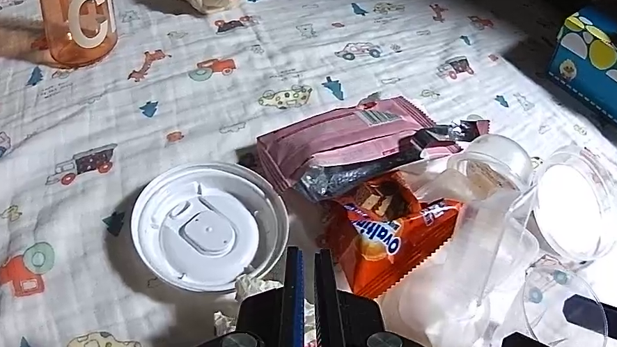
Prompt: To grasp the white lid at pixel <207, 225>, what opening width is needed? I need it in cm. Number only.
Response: 9.7

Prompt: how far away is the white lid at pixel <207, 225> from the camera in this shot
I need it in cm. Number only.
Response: 26.4

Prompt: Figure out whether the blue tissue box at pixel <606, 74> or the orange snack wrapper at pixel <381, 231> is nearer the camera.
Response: orange snack wrapper

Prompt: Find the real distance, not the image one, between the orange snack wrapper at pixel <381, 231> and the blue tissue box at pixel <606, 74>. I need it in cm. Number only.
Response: 36.7

